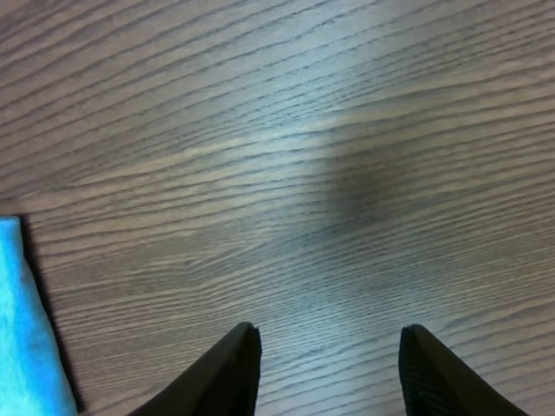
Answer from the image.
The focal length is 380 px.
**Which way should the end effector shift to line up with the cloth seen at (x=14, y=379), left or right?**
Left.

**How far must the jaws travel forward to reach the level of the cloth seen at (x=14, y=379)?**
4.6in more.

